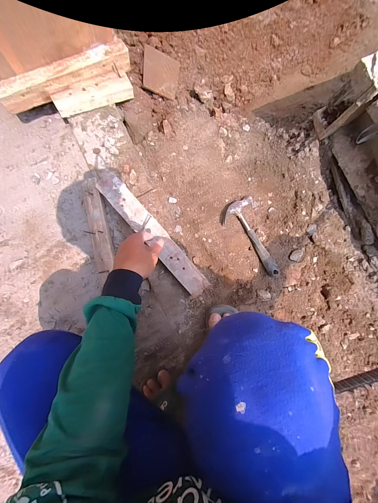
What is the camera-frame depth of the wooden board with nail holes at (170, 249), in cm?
56.8
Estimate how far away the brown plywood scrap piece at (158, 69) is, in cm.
69.2
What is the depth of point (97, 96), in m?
0.580
